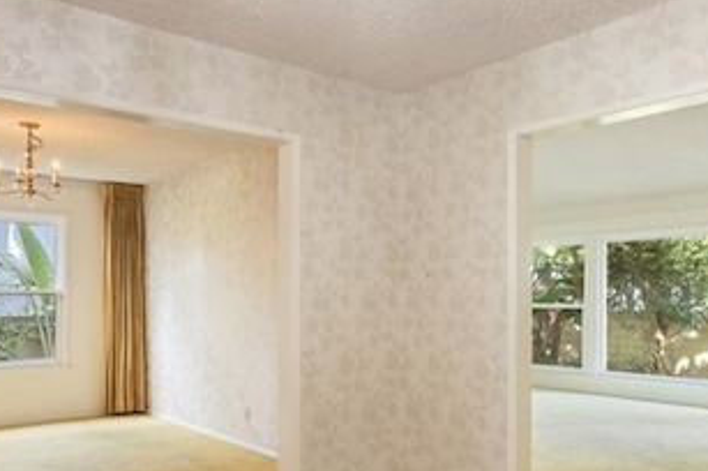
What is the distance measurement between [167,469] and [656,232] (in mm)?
6280

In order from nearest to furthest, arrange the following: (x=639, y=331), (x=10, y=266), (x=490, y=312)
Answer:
(x=490, y=312) < (x=10, y=266) < (x=639, y=331)

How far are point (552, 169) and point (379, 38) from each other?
382 cm

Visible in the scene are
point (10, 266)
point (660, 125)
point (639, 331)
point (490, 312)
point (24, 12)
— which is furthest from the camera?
point (639, 331)

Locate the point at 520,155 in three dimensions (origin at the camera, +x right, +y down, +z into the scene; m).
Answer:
(0.86, -0.40, 3.48)

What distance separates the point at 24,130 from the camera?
16.3 feet

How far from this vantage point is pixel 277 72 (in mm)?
3656

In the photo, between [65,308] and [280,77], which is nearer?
[280,77]

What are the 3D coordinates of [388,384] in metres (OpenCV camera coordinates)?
(0.21, 0.89, 3.92)

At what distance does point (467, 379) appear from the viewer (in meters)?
3.61

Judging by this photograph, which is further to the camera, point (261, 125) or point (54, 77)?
point (261, 125)

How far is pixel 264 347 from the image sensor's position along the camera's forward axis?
5339mm

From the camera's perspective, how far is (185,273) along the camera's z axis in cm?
655

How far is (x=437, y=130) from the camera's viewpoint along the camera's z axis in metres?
3.91

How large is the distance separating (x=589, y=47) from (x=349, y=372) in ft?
6.86

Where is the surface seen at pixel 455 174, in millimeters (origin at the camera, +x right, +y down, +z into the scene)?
(574, -331, 3780)

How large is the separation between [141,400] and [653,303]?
615cm

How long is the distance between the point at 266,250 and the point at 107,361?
2.79 m

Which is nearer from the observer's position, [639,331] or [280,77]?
[280,77]

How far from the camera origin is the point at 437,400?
12.4 feet

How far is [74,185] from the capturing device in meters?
7.01

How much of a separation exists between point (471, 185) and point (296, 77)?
112 centimetres

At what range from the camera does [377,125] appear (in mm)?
4032
